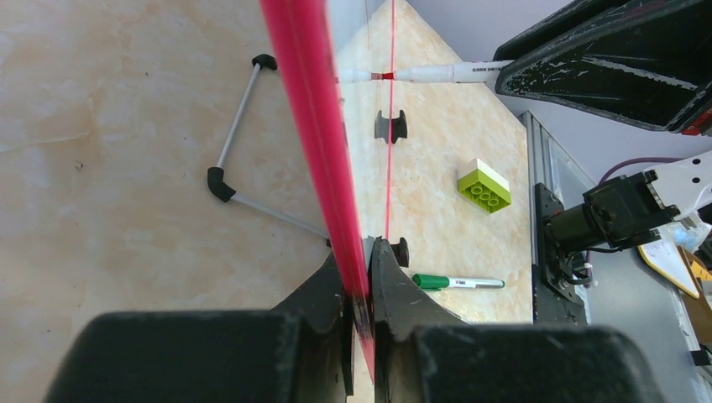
Find the depth of pixel 667,365. Report lengths in cm.
64.4
Quick one: pixel 61,307 or pixel 559,132, which is farther out from the camera?
pixel 559,132
How far from the camera would you say pixel 43,54 is? Report lengths in cm.
21.7
What's the distance to pixel 632,333 from the camera position? Report lengths in cm.
60.7
is the camera less than 100 cm away from pixel 554,112
Reply YES or NO.
YES
Quick sanity check: pixel 54,178 more than 50 cm out from the camera? Reply YES or NO.
NO
If you stretched a string from pixel 632,333 straight to pixel 559,132, how long would it be? Report lengths in cm.
40.9
